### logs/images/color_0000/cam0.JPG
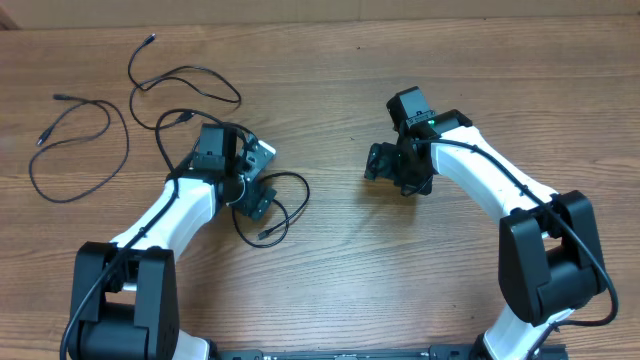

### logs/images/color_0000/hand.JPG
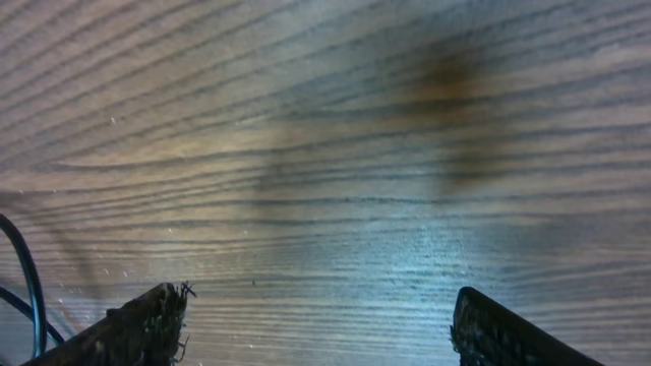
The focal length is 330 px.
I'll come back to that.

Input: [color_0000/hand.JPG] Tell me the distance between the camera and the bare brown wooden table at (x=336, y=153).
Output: 12.6 cm
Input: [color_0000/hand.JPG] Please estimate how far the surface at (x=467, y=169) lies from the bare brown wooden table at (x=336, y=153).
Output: 4.7 cm
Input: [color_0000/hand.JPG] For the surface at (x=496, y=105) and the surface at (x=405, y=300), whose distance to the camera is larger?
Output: the surface at (x=405, y=300)
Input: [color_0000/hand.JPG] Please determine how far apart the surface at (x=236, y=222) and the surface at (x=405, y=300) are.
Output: 8.2 cm
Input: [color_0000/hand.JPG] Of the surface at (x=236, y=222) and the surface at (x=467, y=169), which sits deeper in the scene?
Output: the surface at (x=236, y=222)
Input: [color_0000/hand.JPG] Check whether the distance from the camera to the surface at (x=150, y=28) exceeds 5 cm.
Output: yes
